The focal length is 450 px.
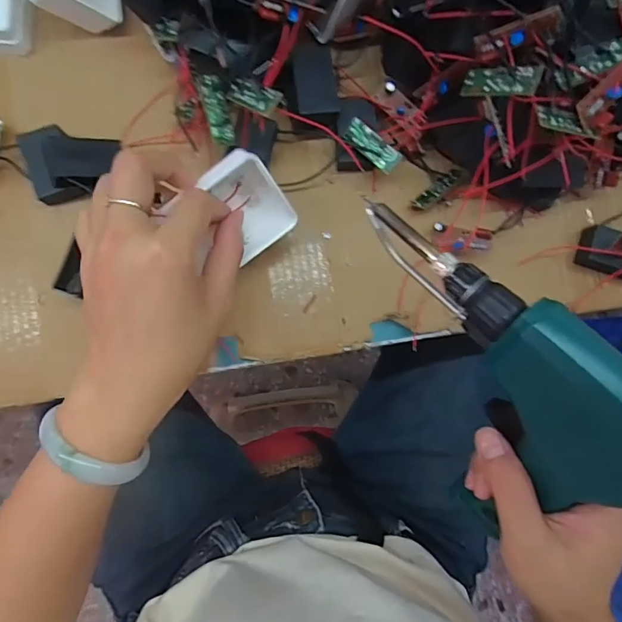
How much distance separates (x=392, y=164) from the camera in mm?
313

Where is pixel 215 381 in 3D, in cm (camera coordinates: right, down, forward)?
(-22.5, 16.8, 107.3)

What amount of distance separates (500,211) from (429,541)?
320mm

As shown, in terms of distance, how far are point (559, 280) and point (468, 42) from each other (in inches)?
7.29

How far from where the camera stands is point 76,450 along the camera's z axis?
233 millimetres

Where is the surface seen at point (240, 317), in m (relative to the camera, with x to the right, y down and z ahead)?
(-0.051, 0.005, 0.328)

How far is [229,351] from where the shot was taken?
12.77 inches

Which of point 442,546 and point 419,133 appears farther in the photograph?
point 442,546

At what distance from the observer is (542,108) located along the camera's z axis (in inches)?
10.68

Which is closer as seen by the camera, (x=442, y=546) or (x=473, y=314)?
(x=473, y=314)

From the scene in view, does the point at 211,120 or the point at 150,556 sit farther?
the point at 150,556

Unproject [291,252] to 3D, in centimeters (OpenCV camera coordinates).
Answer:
(-1.4, -4.3, 33.5)

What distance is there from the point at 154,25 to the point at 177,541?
0.46m

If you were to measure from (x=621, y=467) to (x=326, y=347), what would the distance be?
189 millimetres

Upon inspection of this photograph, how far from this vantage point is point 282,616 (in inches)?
10.25

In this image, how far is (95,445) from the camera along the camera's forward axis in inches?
9.33

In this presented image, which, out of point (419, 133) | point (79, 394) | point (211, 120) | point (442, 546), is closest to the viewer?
point (79, 394)

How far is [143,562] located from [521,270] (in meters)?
0.46

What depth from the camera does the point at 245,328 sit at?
32.7 cm

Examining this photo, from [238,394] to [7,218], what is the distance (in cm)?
77.0

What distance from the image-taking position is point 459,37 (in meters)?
0.27

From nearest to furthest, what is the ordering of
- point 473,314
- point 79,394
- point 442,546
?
point 473,314, point 79,394, point 442,546

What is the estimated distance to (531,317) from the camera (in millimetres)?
191
